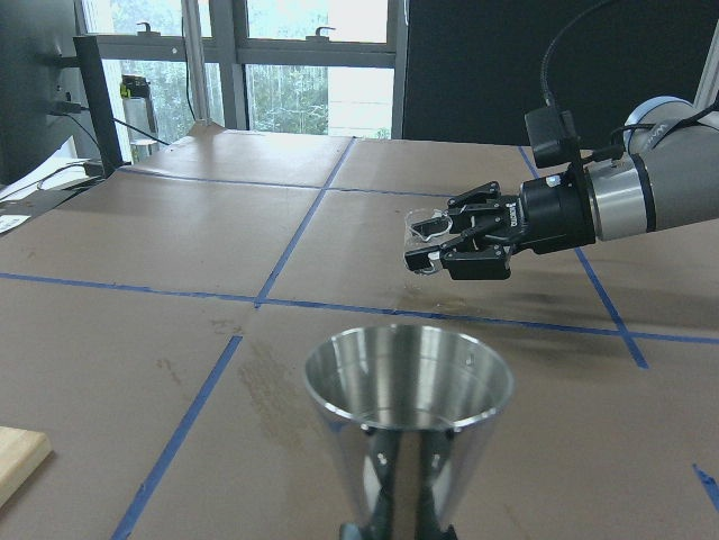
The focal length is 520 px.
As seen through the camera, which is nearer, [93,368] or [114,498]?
[114,498]

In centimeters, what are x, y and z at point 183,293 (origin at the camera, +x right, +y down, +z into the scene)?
(-20.4, 2.3, 60.3)

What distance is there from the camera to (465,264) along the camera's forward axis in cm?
51.4

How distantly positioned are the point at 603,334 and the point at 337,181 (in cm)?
57.1

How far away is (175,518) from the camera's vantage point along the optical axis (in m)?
0.345

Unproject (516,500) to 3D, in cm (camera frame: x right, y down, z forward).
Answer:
(10.9, 15.8, 36.3)

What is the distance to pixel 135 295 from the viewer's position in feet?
1.952

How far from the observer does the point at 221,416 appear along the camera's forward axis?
42.8cm

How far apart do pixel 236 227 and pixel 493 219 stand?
1.337 ft

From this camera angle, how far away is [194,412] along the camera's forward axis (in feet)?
1.416

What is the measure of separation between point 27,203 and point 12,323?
501 millimetres

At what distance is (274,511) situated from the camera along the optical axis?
35.2 centimetres

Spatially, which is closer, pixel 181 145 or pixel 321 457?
pixel 321 457

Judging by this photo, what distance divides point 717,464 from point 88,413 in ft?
1.630

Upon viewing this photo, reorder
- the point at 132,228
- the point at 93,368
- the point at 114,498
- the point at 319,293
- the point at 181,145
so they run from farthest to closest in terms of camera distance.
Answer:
the point at 181,145 > the point at 132,228 > the point at 319,293 > the point at 93,368 > the point at 114,498

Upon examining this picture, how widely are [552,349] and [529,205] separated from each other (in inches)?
5.74

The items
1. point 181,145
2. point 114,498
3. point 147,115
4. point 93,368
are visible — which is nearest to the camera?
point 114,498

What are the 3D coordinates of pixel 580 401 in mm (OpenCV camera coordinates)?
(192, 112, 456)

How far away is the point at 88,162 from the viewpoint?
121.4 centimetres

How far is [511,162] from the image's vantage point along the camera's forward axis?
1.120 meters

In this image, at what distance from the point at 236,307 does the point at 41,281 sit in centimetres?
24.6

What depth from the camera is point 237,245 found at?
72.1cm
